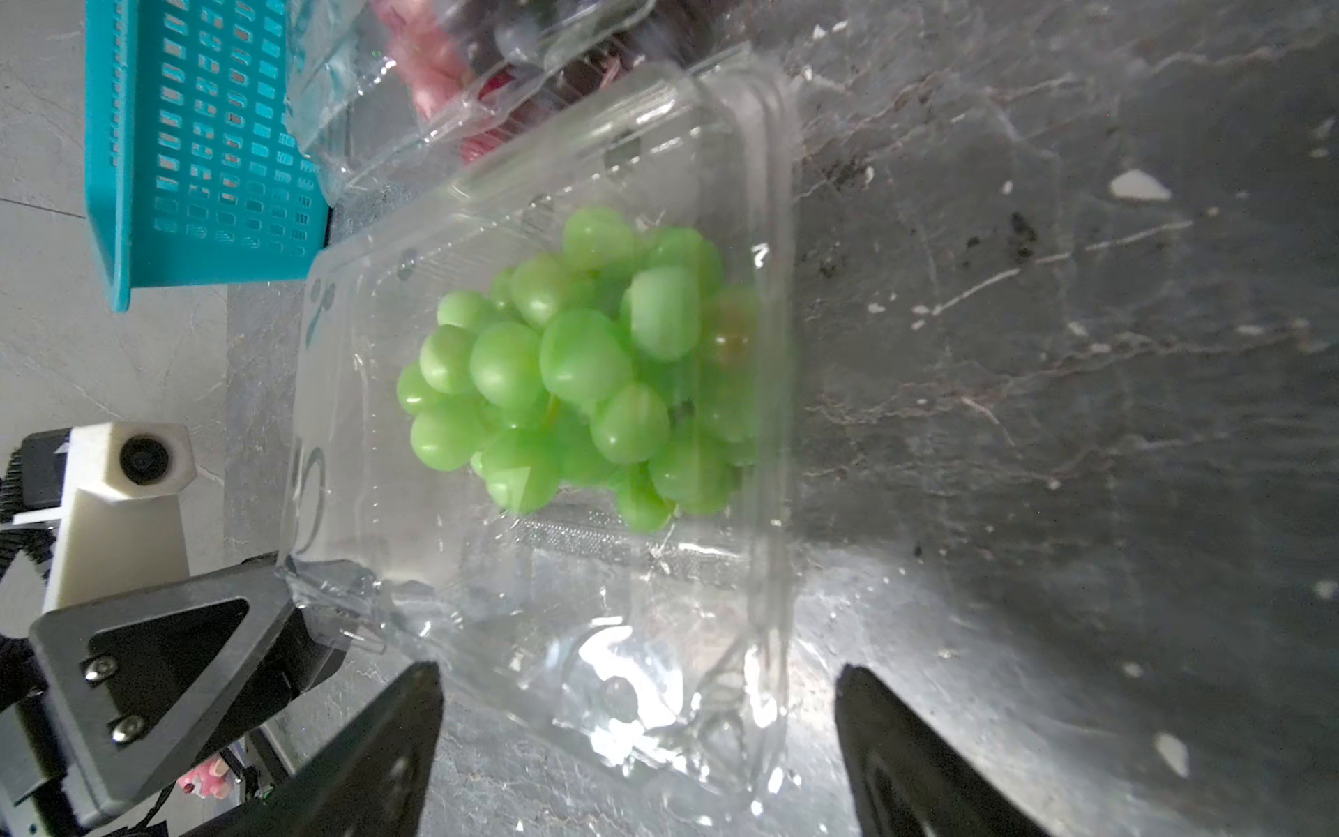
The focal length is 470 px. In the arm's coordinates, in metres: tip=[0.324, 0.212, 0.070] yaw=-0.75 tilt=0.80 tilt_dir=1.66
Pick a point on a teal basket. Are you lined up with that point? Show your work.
Teal basket: pixel (202, 193)
Going straight down, the gripper lands at: (765, 606)
Offset right in the picture ≈ -0.307 m
Offset up in the picture ≈ 0.177 m
Picture right, in the arm's axes = (cos(yaw), sin(yaw)) = (cos(-0.75), sin(-0.75)) = (0.732, -0.682)
Picture up, in the arm's axes = (-sin(yaw), cos(yaw)) = (0.682, 0.732)
Move = offset right * picture right + offset up * picture up = -0.307 * (0.732, -0.682) + 0.177 * (0.682, 0.732) = (-0.104, 0.339) m
New position = tip + move = (0.324, 0.212) + (-0.104, 0.339) = (0.220, 0.551) m
Distance to move = sqrt((-0.104)^2 + 0.339^2) = 0.355 m
Lined up (within 0.02 m)? 0.355 >= 0.02, so no
